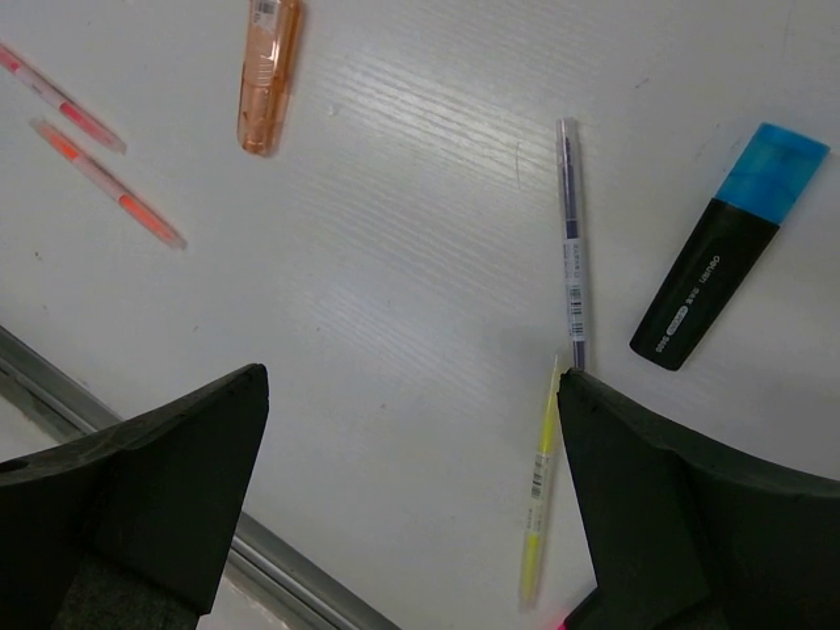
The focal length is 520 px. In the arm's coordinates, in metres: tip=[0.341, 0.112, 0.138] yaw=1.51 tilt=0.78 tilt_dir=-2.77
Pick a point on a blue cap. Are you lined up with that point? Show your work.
Blue cap: pixel (773, 173)
Where the gripper would land if lowered vertically: (513, 309)
Error right in the image ≈ 0.104 m
Error up in the image ≈ 0.063 m
Image right, in the arm's axes = (cos(yaw), sin(yaw)) = (cos(1.51), sin(1.51)) = (0.061, 0.998)
Image up, in the arm's axes = (-sin(yaw), cos(yaw)) = (-0.998, 0.061)
Move = error right · image right + error up · image up = 0.104 · (0.061, 0.998) + 0.063 · (-0.998, 0.061) = (-0.057, 0.108) m
Goal = tip + move = (0.341, 0.112) + (-0.057, 0.108) = (0.284, 0.220) m
Distance to move = √((-0.057)² + 0.108²) = 0.122 m
Lined up (within 0.02 m)? 0.122 ≥ 0.02, so no
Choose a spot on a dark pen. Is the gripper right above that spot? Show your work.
Dark pen: pixel (570, 222)
Where the gripper would land if lowered vertically: (513, 309)
Error right in the image ≈ 0.026 m
Error up in the image ≈ 0.044 m
Image right, in the arm's axes = (cos(yaw), sin(yaw)) = (cos(1.51), sin(1.51)) = (0.061, 0.998)
Image up, in the arm's axes = (-sin(yaw), cos(yaw)) = (-0.998, 0.061)
Move = error right · image right + error up · image up = 0.026 · (0.061, 0.998) + 0.044 · (-0.998, 0.061) = (-0.042, 0.029) m
Goal = tip + move = (0.341, 0.112) + (-0.042, 0.029) = (0.299, 0.141) m
Distance to move = √((-0.042)² + 0.029²) = 0.051 m
Lined up (within 0.02 m)? 0.051 ≥ 0.02, so no
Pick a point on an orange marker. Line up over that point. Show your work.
Orange marker: pixel (269, 72)
Where the gripper would land if lowered vertically: (513, 309)
Error right in the image ≈ -0.133 m
Error up in the image ≈ 0.123 m
Image right, in the arm's axes = (cos(yaw), sin(yaw)) = (cos(1.51), sin(1.51)) = (0.061, 0.998)
Image up, in the arm's axes = (-sin(yaw), cos(yaw)) = (-0.998, 0.061)
Move = error right · image right + error up · image up = -0.133 · (0.061, 0.998) + 0.123 · (-0.998, 0.061) = (-0.131, -0.125) m
Goal = tip + move = (0.341, 0.112) + (-0.131, -0.125) = (0.210, -0.013) m
Distance to move = √((-0.131)² + (-0.125)²) = 0.181 m
Lined up already (within 0.02 m)? 0.181 ≥ 0.02, so no
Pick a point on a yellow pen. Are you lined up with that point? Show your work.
Yellow pen: pixel (537, 513)
Where the gripper would land if lowered vertically: (513, 309)
Error right in the image ≈ 0.017 m
Error up in the image ≈ -0.108 m
Image right, in the arm's axes = (cos(yaw), sin(yaw)) = (cos(1.51), sin(1.51)) = (0.061, 0.998)
Image up, in the arm's axes = (-sin(yaw), cos(yaw)) = (-0.998, 0.061)
Move = error right · image right + error up · image up = 0.017 · (0.061, 0.998) + (-0.108) · (-0.998, 0.061) = (0.109, 0.010) m
Goal = tip + move = (0.341, 0.112) + (0.109, 0.010) = (0.450, 0.122) m
Distance to move = √(0.109² + 0.010²) = 0.109 m
Lined up (within 0.02 m)? 0.109 ≥ 0.02, so no
